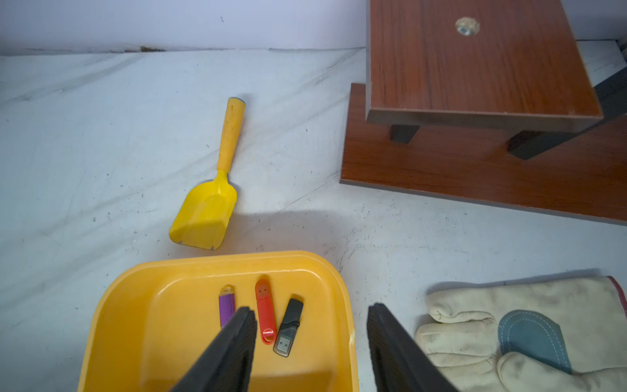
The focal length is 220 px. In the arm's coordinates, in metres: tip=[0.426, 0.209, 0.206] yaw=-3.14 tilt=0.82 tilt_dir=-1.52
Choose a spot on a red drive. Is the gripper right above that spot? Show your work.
Red drive: at (262, 287)
Where the gripper would land: (317, 294)
Error right in the image: about -0.068 m
Error up in the image: about 0.006 m
Image right, in the arm's axes = (cos(yaw), sin(yaw)) = (cos(-3.14), sin(-3.14)) = (-1.000, -0.002)
Image up, in the arm's axes = (-sin(yaw), cos(yaw)) = (0.002, -1.000)
Move = error right * image right + error up * image up = -0.068 * (-1.000, -0.002) + 0.006 * (0.002, -1.000) = (0.068, -0.006) m
Target = tip + move = (0.426, 0.209) + (0.068, -0.006) = (0.494, 0.203) m
Length of the move = sqrt(0.068^2 + (-0.006)^2) = 0.068 m
Lined up (within 0.02 m)? 0.068 >= 0.02, so no
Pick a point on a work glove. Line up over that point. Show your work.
Work glove: at (538, 336)
Where the gripper would land: (317, 294)
Error right in the image: about 0.246 m
Error up in the image: about -0.038 m
Image right, in the arm's axes = (cos(yaw), sin(yaw)) = (cos(-3.14), sin(-3.14)) = (-1.000, -0.002)
Image up, in the arm's axes = (-sin(yaw), cos(yaw)) = (0.002, -1.000)
Move = error right * image right + error up * image up = 0.246 * (-1.000, -0.002) + (-0.038) * (0.002, -1.000) = (-0.246, 0.038) m
Target = tip + move = (0.426, 0.209) + (-0.246, 0.038) = (0.180, 0.247) m
Length of the move = sqrt((-0.246)^2 + 0.038^2) = 0.249 m
Lined up to begin with (within 0.02 m)? 0.249 >= 0.02, so no
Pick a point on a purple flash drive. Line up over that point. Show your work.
Purple flash drive: at (227, 296)
Where the gripper would land: (317, 294)
Error right in the image: about -0.110 m
Error up in the image: about -0.003 m
Image right, in the arm's axes = (cos(yaw), sin(yaw)) = (cos(-3.14), sin(-3.14)) = (-1.000, -0.002)
Image up, in the arm's axes = (-sin(yaw), cos(yaw)) = (0.002, -1.000)
Move = error right * image right + error up * image up = -0.110 * (-1.000, -0.002) + (-0.003) * (0.002, -1.000) = (0.110, 0.003) m
Target = tip + move = (0.426, 0.209) + (0.110, 0.003) = (0.536, 0.212) m
Length of the move = sqrt(0.110^2 + 0.003^2) = 0.110 m
Lined up to begin with (within 0.02 m)? 0.110 >= 0.02, so no
